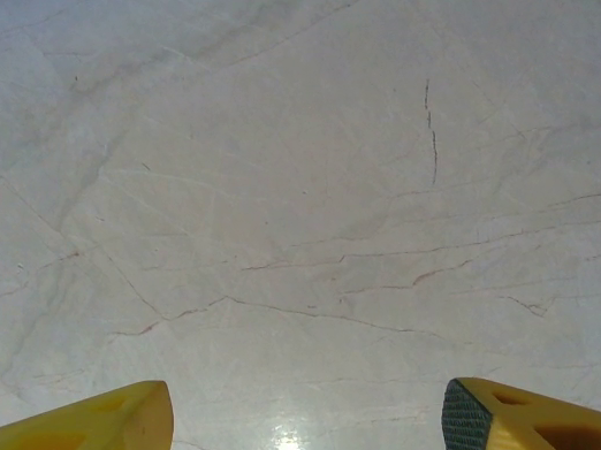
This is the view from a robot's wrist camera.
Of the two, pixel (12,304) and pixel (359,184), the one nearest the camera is pixel (359,184).
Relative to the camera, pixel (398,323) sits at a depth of 21.1 cm.
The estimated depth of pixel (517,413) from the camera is 7.2 cm.
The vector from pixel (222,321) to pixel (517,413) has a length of 17.0 cm.
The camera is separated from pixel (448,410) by 9.1 cm.
